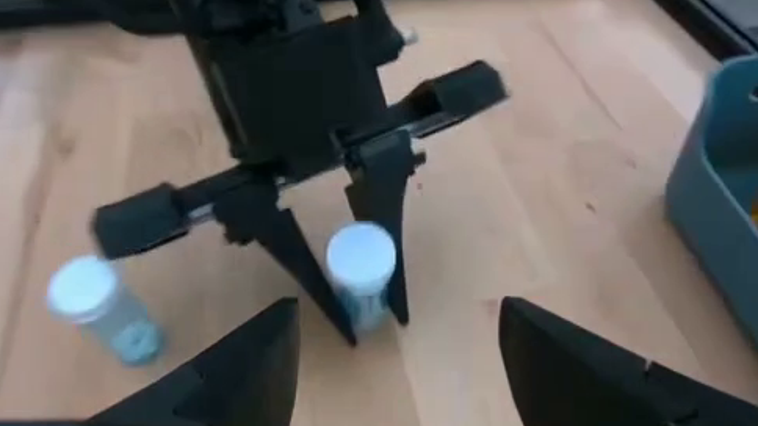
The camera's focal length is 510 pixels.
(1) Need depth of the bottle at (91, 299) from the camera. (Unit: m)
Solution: 0.191 meters.
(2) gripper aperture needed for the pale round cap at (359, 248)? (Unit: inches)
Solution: 1.0 inches.
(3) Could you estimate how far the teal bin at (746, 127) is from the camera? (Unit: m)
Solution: 0.283 meters.
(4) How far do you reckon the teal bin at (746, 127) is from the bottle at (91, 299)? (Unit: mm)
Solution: 345 millimeters.
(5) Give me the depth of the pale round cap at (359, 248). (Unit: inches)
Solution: 7.7 inches.
